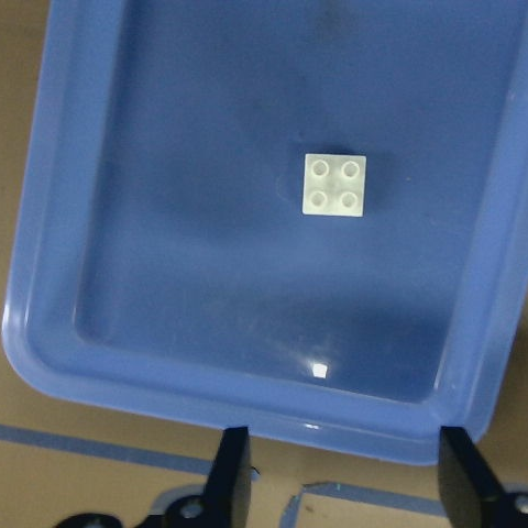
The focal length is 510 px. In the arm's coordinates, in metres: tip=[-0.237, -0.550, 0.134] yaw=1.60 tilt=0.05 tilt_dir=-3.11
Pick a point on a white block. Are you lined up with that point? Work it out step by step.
White block: pixel (333, 176)
Spot straight below the gripper: (331, 348)
Error right in the image ≈ 0.002 m
Error up in the image ≈ 0.099 m
Image right, in the arm's axes = (cos(yaw), sin(yaw)) = (cos(1.60), sin(1.60)) = (-0.029, 1.000)
Image up, in the arm's axes = (-sin(yaw), cos(yaw)) = (-1.000, -0.029)
Move = error right × image right + error up × image up = 0.002 × (-0.029, 1.000) + 0.099 × (-1.000, -0.029) = (-0.099, -0.001) m
Target = tip + move = (-0.237, -0.550) + (-0.099, -0.001) = (-0.336, -0.551) m
Length of the move = √((-0.099)² + (-0.001)²) = 0.099 m
Lined up (within 0.02 m)? 0.099 ≥ 0.02, so no
